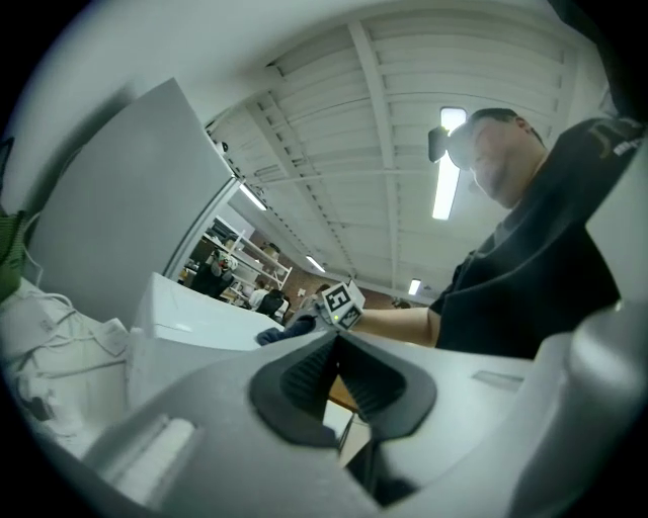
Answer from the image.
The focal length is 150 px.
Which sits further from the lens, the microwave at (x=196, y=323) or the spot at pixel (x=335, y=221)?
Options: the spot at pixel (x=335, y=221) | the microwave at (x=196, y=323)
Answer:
the spot at pixel (x=335, y=221)
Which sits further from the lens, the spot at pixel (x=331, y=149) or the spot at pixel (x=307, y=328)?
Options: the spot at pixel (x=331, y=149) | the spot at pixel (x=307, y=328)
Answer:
the spot at pixel (x=331, y=149)
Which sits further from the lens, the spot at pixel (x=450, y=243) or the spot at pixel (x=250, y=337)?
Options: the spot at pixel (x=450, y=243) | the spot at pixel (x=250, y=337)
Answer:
the spot at pixel (x=450, y=243)
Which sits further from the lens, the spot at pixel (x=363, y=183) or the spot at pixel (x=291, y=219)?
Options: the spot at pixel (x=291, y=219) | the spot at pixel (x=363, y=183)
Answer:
the spot at pixel (x=291, y=219)
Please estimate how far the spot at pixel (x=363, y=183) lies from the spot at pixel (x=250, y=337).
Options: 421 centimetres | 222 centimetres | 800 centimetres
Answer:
222 centimetres
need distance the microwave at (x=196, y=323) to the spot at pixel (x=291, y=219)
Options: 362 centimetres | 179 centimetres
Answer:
362 centimetres
